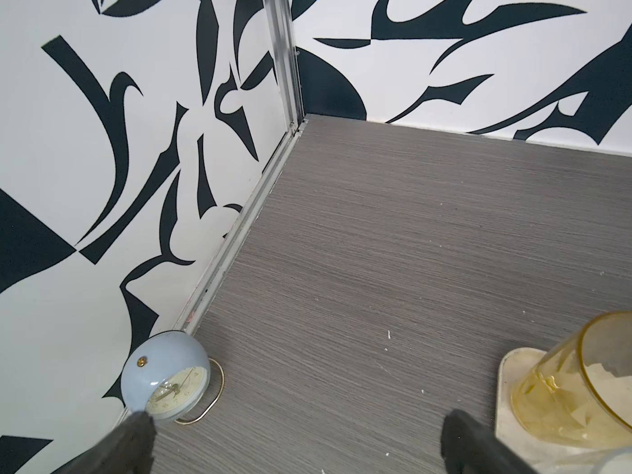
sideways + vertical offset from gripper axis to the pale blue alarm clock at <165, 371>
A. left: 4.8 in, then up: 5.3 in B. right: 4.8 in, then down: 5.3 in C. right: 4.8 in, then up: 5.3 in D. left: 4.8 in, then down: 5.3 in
D
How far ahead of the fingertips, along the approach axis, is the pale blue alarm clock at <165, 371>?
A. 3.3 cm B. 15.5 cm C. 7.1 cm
B
